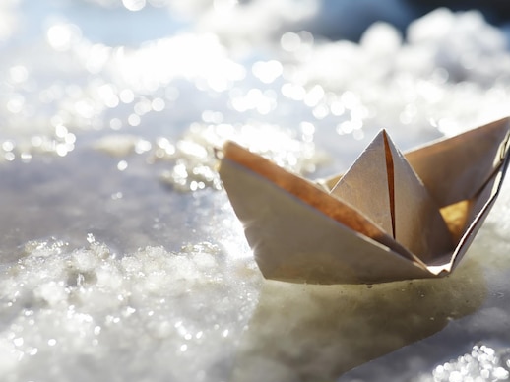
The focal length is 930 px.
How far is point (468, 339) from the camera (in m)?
0.51
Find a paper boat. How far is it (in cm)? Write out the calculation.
Pixel: (370, 209)
Endpoints: (246, 229), (500, 185)
Size in the image = √((500 − 246)² + (229 − 185)²) = 258 px
True size ≈ 14.5 cm
Depth = focal length × true size / size in the image = 930 × 14.5 / 258 = 52.3 cm
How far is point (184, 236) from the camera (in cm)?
61.1
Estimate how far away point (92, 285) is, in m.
0.54
